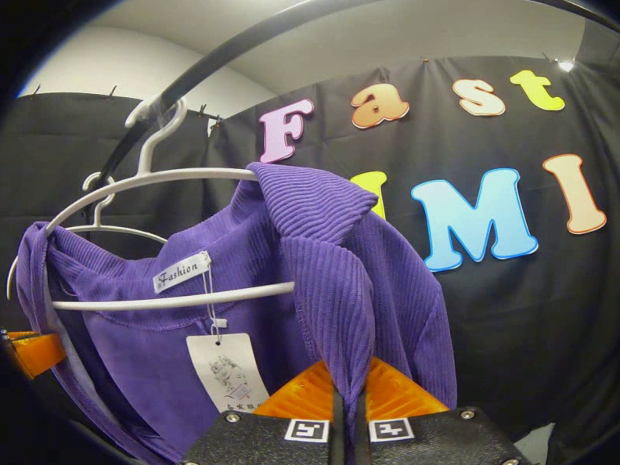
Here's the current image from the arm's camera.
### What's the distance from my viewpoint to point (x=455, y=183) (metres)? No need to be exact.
0.64 metres.

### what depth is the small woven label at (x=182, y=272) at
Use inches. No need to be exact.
It's about 6 inches away.

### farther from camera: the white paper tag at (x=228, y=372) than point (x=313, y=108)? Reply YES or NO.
NO

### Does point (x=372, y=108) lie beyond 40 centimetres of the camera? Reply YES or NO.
YES

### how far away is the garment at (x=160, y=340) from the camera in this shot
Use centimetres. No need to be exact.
The garment at (x=160, y=340) sits about 15 centimetres away.

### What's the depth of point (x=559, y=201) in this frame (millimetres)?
Its depth is about 447 millimetres.

